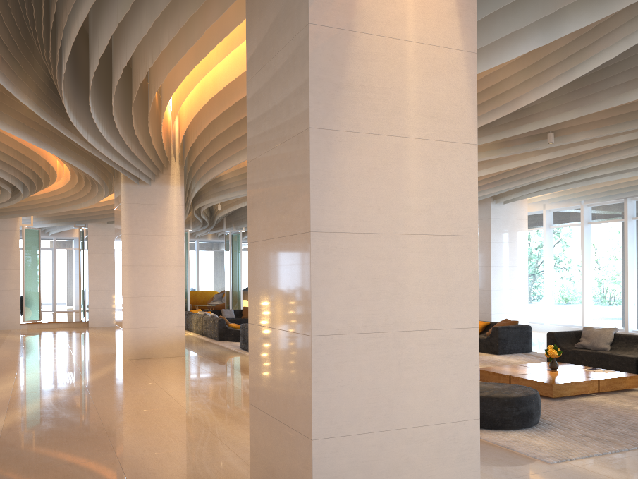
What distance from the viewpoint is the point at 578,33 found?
5.71 m

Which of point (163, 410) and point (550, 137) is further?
point (550, 137)

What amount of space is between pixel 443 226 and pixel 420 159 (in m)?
0.47

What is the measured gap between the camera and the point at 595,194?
16.0m

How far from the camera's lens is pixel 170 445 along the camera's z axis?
593cm

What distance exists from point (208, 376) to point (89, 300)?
12.5m

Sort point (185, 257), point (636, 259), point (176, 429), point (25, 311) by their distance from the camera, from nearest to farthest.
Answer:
point (176, 429)
point (636, 259)
point (25, 311)
point (185, 257)

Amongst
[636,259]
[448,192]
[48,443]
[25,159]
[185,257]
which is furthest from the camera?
[185,257]

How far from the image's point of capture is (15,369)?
11.3m

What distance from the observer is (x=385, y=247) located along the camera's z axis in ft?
13.0

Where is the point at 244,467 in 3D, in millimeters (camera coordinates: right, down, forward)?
(-634, 1928, 5200)

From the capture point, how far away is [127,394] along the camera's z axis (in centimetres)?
863

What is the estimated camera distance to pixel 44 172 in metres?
15.5

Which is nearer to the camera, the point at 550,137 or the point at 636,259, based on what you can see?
the point at 550,137

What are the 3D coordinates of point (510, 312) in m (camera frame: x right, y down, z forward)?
(5.07, 1.93, 16.41)

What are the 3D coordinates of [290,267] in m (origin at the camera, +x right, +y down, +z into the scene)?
(-0.18, 0.18, 4.05)

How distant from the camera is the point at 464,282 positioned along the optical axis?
4.20 meters

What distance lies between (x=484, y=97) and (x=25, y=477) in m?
6.14

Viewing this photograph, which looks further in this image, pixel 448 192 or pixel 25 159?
pixel 25 159

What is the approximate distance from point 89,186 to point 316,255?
40.8 feet

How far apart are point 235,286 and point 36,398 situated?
15886mm

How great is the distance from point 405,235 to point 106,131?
6.29 metres

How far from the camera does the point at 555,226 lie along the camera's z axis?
1769 centimetres
